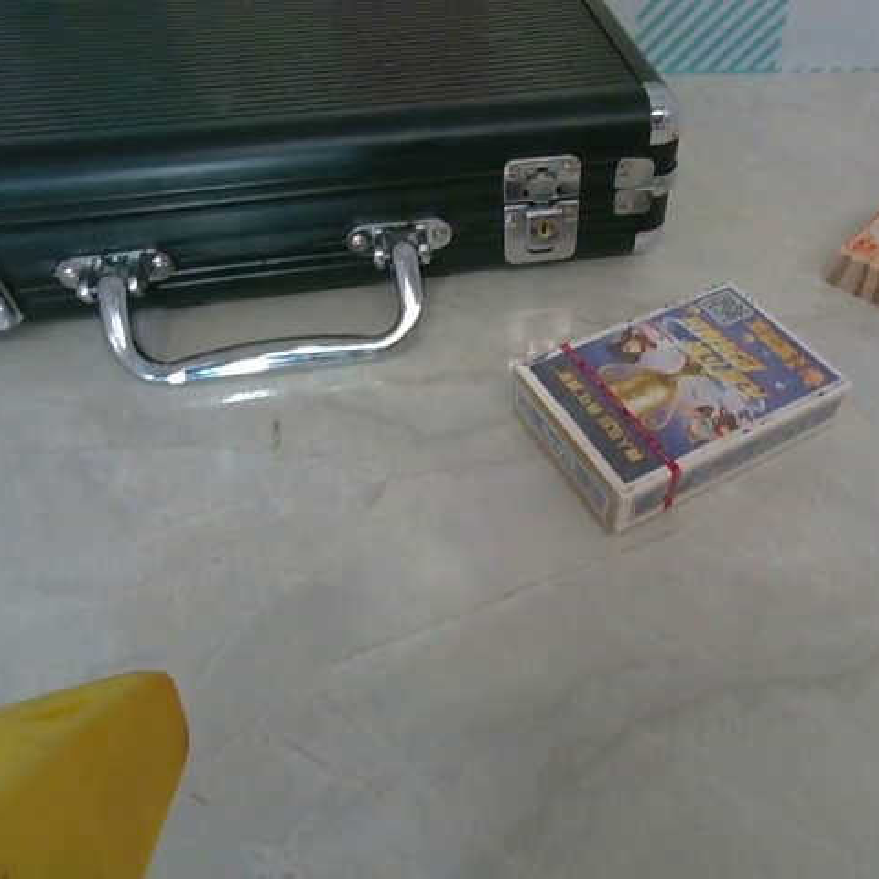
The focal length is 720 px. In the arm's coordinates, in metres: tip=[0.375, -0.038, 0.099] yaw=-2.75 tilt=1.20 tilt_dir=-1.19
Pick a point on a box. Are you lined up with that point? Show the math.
Box: pixel (687, 392)
Spot straight below the gripper: (531, 865)
Error right in the picture: about 0.047 m
Error up in the picture: about 0.121 m
Picture right, in the arm's axes = (cos(yaw), sin(yaw)) = (cos(-2.75), sin(-2.75)) = (-0.924, -0.382)
Picture up, in the arm's axes = (-sin(yaw), cos(yaw)) = (0.382, -0.924)
Move = error right * picture right + error up * picture up = 0.047 * (-0.924, -0.382) + 0.121 * (0.382, -0.924) = (0.003, -0.130) m
Target = tip + move = (0.375, -0.038) + (0.003, -0.130) = (0.378, -0.168) m
Length of the move = sqrt(0.003^2 + (-0.130)^2) = 0.130 m
Lined up (within 0.02 m)? 0.130 >= 0.02, so no
